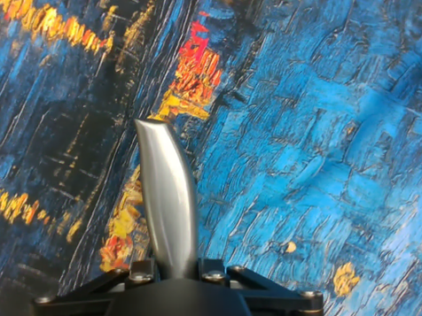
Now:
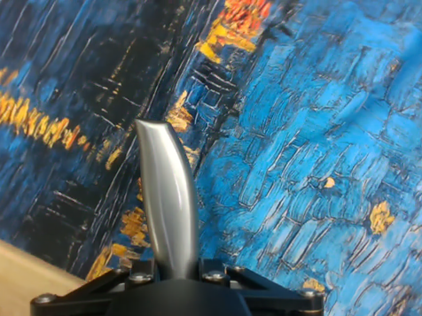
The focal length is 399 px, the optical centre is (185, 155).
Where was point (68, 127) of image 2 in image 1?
[27, 203]
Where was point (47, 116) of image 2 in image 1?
[6, 192]
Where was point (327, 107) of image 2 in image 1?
[284, 172]
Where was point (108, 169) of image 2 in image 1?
[69, 241]
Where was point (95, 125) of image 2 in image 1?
[53, 199]
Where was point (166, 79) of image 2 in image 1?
[121, 151]
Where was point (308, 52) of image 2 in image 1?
[263, 117]
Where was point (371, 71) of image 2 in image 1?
[326, 135]
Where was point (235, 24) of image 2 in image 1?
[187, 93]
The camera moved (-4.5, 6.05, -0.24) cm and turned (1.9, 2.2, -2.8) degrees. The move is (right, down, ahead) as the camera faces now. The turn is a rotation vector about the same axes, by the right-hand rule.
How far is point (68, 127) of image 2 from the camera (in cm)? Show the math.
Same point in image 1: (27, 203)
Lens distortion: small
With the camera's turn undone = (27, 203) rotated by (-1.9, -2.2, 2.8) degrees = (6, 209)
Disparity in y = 209 - 127 = 82 px
Pixels from centre = 209 - 155 = 54 px
Depth = (focal length · move down - pixels from centre · move ahead) / disparity = (399 · 6.05 - 54 · (-0.24)) / 82 = (2413.95 - (-12.96)) / 82 = 2426.91 / 82 = 29.6 cm
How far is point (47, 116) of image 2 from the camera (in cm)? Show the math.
Same point in image 1: (6, 192)
Lens distortion: small
With the camera's turn undone = (6, 192) rotated by (-1.9, -2.2, 2.8) degrees = (-15, 197)
Disparity in y = 197 - 116 = 81 px
Pixels from centre = 197 - 155 = 42 px
Depth = (focal length · move down - pixels from centre · move ahead) / disparity = (399 · 6.05 - 42 · (-0.24)) / 81 = (2413.95 - (-10.08)) / 81 = 2424.03 / 81 = 29.9 cm
